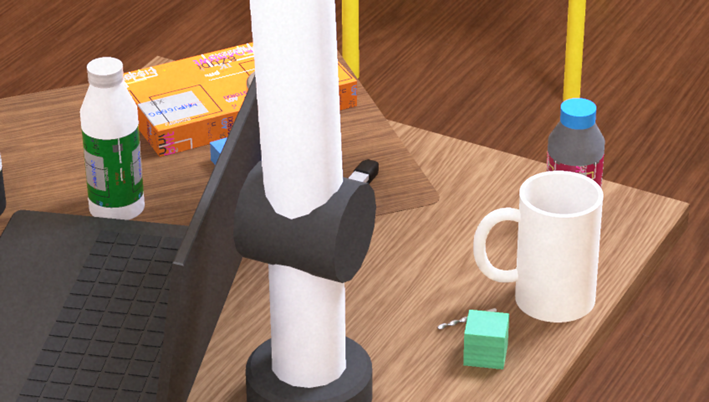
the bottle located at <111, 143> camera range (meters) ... 1.74
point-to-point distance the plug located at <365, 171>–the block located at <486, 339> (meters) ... 0.28
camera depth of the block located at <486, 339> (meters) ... 1.60
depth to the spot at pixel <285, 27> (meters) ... 1.35
